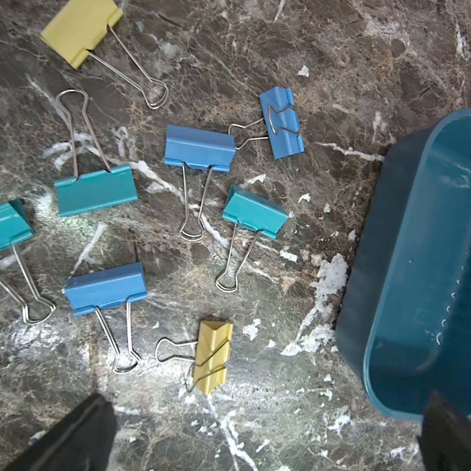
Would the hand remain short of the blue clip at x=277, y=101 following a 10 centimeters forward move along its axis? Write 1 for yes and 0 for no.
1

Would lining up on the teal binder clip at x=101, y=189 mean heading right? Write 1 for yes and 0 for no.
0

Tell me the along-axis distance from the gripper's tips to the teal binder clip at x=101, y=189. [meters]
0.149

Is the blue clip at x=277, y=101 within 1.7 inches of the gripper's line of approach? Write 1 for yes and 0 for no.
0

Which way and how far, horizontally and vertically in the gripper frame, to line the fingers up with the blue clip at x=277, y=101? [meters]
right 0.010; up 0.058

